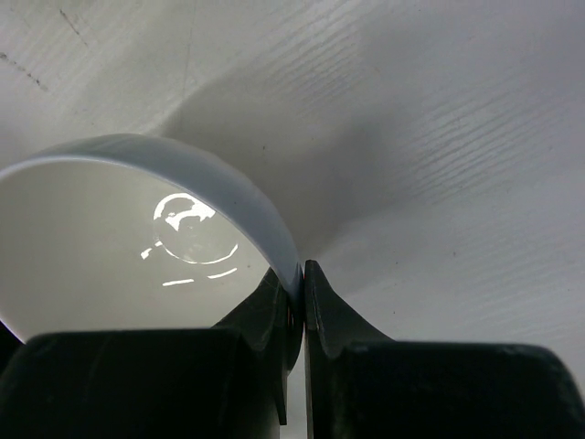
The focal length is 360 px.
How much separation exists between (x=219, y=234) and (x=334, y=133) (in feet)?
0.225

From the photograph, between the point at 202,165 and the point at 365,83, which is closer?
the point at 202,165

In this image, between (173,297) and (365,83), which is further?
(173,297)

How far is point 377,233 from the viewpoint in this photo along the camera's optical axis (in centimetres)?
16.6

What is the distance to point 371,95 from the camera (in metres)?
0.139

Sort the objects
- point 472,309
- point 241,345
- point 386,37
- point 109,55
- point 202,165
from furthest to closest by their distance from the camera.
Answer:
point 472,309
point 109,55
point 386,37
point 202,165
point 241,345

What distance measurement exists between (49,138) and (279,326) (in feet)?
0.555

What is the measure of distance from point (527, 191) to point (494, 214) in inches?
0.60

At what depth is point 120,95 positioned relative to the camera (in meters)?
0.161

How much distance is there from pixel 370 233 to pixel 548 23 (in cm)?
9.9

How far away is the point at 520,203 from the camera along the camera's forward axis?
0.146 m

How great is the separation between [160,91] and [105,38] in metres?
0.030

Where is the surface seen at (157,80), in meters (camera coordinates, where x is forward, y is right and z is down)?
(0.154, -0.061, -0.063)

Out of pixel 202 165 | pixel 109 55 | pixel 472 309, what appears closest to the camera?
pixel 202 165

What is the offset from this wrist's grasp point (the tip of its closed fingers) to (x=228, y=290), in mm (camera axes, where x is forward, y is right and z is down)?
(22, -32, 13)

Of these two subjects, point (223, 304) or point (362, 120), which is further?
point (223, 304)

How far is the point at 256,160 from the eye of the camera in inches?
6.36

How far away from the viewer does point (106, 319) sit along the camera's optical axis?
0.516ft

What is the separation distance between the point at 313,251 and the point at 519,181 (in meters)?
0.094

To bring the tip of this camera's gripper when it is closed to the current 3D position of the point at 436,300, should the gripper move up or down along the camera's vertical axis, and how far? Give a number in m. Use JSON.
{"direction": "down", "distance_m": 0.019}

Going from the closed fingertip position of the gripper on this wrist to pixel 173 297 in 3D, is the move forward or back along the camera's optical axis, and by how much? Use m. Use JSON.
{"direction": "forward", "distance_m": 0.020}

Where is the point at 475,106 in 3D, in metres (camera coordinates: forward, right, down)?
(0.134, 0.066, -0.044)

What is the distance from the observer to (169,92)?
155 mm

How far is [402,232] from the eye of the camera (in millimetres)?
163

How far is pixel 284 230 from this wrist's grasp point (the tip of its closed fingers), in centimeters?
3.0

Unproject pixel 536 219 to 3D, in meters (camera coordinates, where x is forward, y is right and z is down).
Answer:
(0.148, 0.098, -0.003)

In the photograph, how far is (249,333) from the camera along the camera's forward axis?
0.248ft
